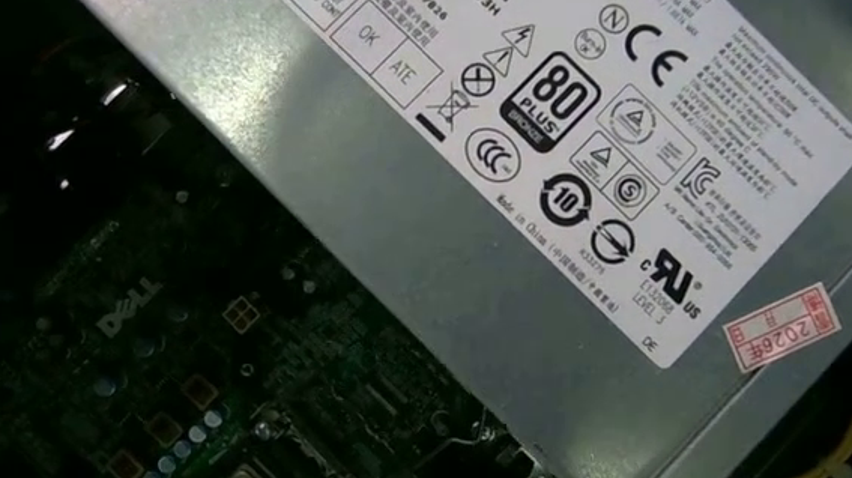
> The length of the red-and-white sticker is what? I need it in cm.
1.5 cm
